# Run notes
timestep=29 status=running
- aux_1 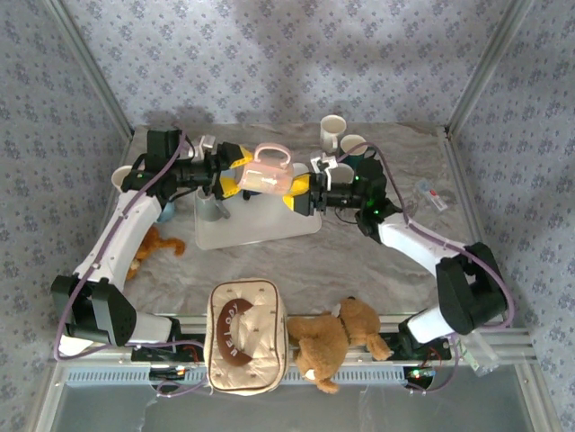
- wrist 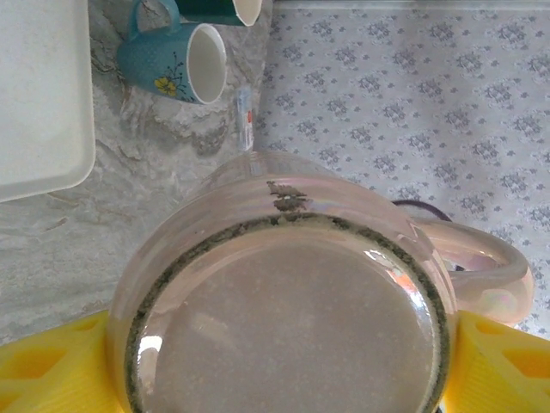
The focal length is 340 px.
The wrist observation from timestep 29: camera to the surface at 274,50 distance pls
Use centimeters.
82.9
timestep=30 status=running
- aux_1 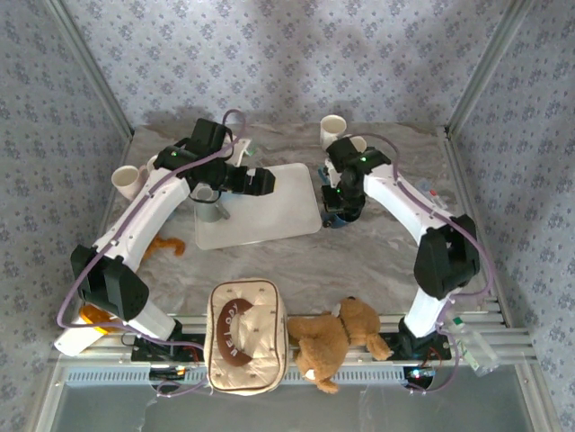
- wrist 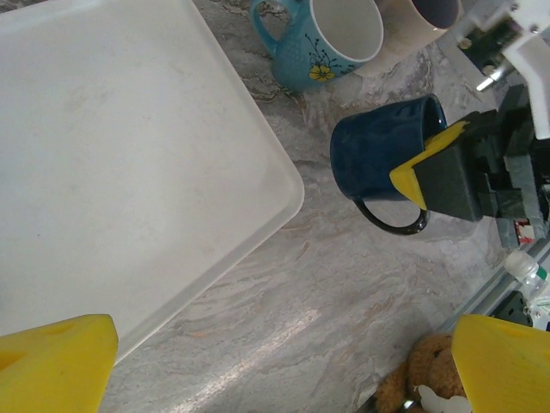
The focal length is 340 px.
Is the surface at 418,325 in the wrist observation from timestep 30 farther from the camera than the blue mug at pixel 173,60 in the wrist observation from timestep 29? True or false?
True
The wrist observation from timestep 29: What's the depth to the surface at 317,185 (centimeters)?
7.5
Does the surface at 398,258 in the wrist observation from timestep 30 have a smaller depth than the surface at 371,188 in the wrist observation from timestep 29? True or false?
True
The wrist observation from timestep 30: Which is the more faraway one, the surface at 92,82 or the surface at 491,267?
surface at 491,267
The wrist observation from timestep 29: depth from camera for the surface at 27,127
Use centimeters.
29.8
